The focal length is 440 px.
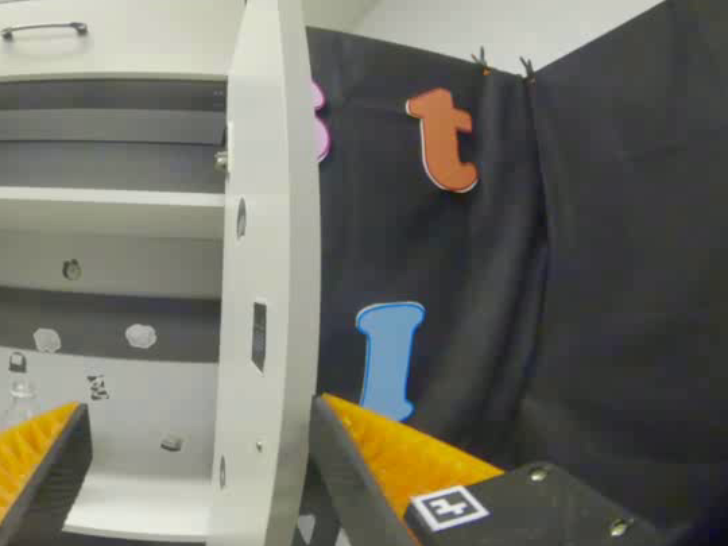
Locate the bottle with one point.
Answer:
(20, 395)

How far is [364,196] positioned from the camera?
823 millimetres

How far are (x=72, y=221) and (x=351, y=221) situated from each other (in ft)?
1.637

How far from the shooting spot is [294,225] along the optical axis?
0.192m

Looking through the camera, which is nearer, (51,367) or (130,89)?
(130,89)

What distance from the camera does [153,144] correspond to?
0.608 metres

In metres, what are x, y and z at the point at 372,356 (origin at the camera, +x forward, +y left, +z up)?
(0.831, -0.025, -0.182)

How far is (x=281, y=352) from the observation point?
0.640ft

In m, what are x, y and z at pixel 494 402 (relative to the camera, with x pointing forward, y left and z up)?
(0.944, -0.326, -0.334)

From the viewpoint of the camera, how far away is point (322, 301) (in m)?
0.792

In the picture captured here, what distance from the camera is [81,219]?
45.5 centimetres

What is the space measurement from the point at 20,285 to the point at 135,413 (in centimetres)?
32.0

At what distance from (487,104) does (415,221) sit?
39.8 centimetres

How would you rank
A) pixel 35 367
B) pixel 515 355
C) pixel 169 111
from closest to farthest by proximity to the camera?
1. pixel 169 111
2. pixel 35 367
3. pixel 515 355

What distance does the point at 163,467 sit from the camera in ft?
2.074

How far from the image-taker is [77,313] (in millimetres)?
580

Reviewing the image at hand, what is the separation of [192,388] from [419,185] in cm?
61.5
